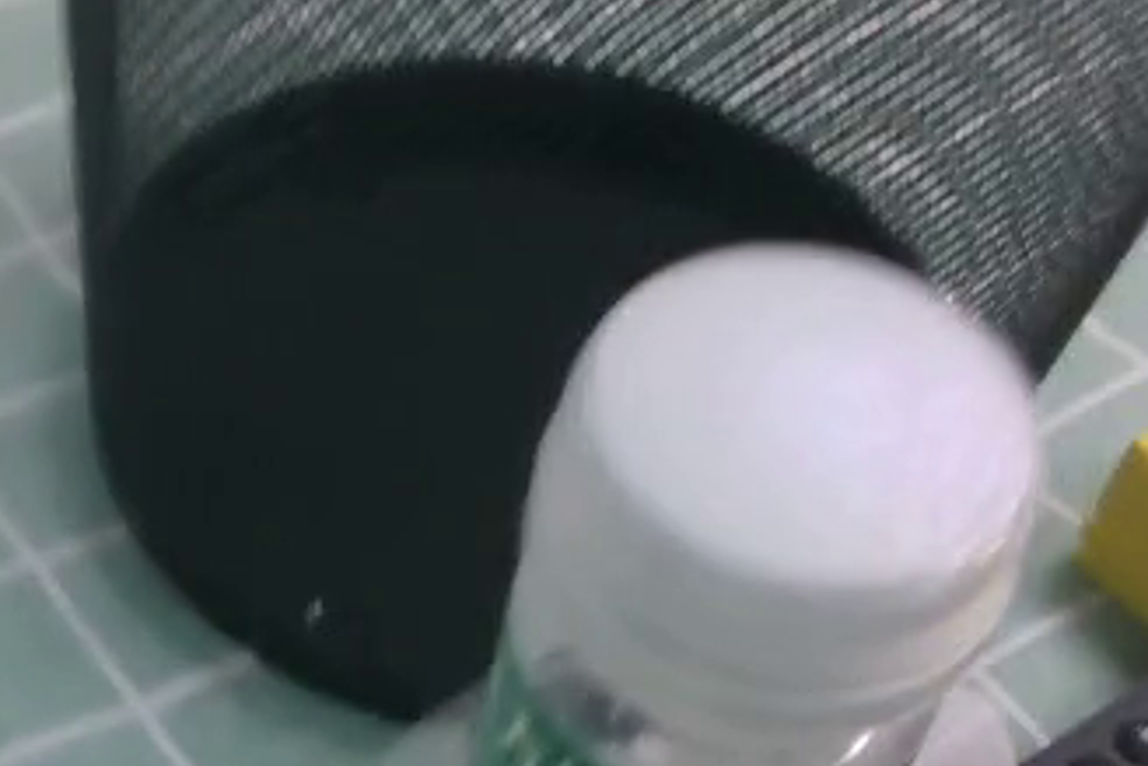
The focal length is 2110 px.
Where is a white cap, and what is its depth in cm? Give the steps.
Location: (785, 473)
Edge pixels: (537, 468), (1034, 487)
Size in pixels = √((1034 − 537)² + (487 − 468)²) = 497 px
Actual size ≈ 3.8 cm
Distance from the camera = focal length × actual size / size in pixels = 2110 × 3.8 / 497 = 16.1 cm
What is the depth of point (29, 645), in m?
0.403
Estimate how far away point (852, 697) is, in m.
0.164
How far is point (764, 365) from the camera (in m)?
0.166
